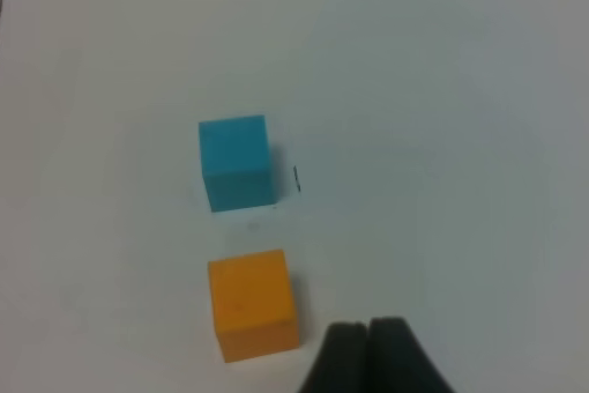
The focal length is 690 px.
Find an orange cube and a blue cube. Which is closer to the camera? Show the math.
Orange cube: pixel (255, 316), depth ≈ 34.6 cm
Blue cube: pixel (235, 148), depth ≈ 40.9 cm
Depths: 34.6 < 40.9
Answer: orange cube
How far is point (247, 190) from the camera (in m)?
0.416
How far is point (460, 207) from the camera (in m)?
0.433
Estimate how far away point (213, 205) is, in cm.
42.3
